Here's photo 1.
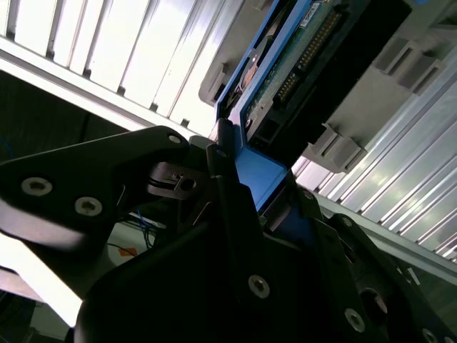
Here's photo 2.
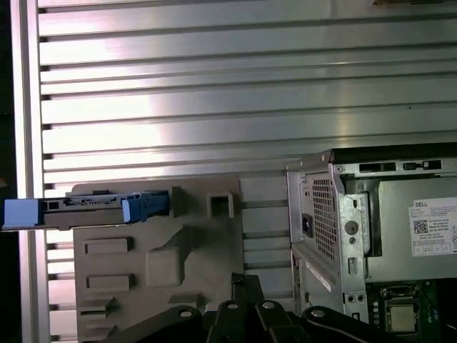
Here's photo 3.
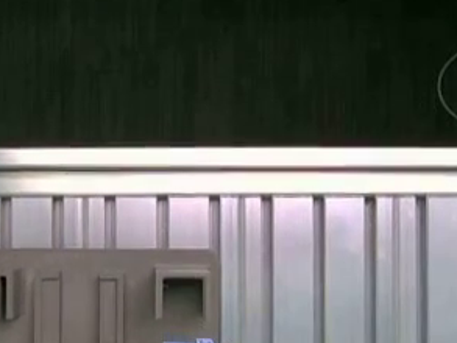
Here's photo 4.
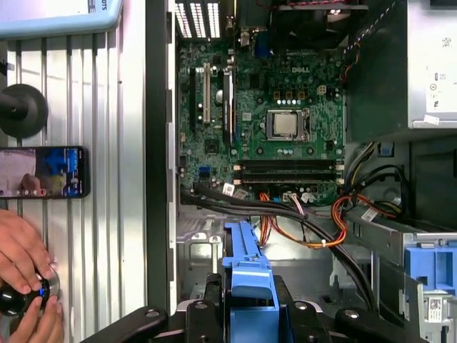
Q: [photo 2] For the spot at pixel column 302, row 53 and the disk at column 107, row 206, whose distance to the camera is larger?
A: The spot at pixel column 302, row 53.
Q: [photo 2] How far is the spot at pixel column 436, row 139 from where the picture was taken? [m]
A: 0.372 m.
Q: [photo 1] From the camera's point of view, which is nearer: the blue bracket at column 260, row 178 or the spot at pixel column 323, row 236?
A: The spot at pixel column 323, row 236.
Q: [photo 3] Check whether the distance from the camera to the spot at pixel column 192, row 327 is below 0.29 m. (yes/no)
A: No.
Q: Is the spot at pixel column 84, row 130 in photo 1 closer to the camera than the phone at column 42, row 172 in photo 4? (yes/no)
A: No.
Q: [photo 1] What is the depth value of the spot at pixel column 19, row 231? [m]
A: 0.065 m.
